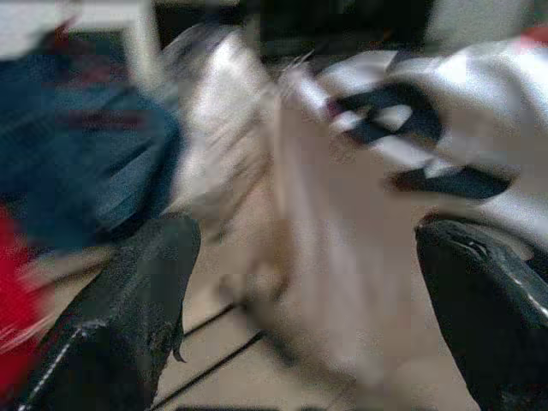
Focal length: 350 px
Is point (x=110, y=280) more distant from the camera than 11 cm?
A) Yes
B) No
B) No
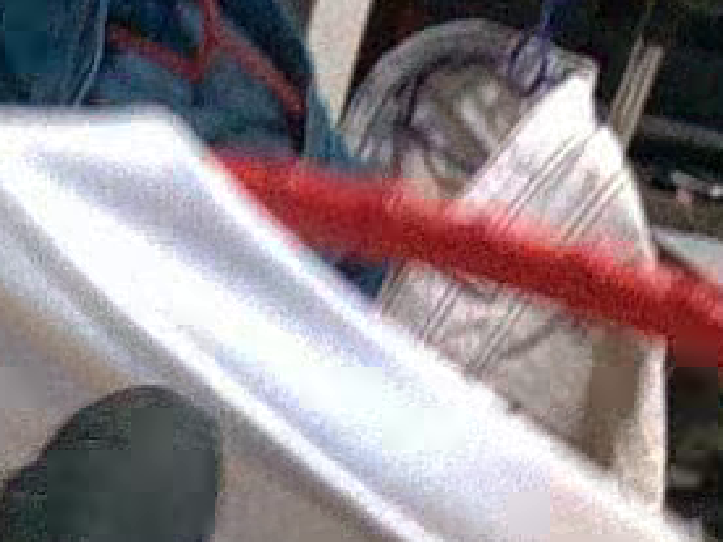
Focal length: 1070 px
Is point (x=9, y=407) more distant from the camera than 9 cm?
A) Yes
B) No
A) Yes
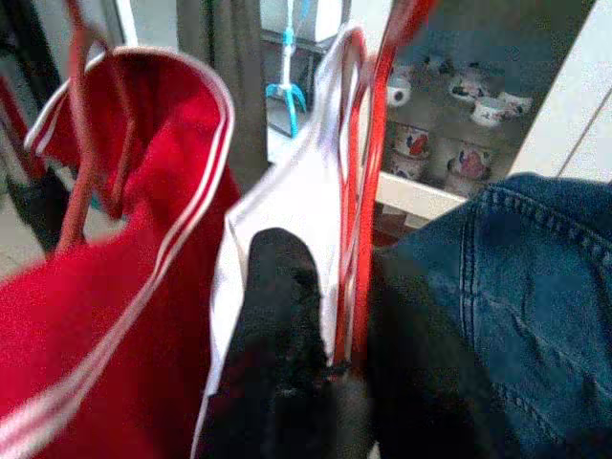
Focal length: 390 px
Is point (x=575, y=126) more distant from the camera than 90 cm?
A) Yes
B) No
B) No
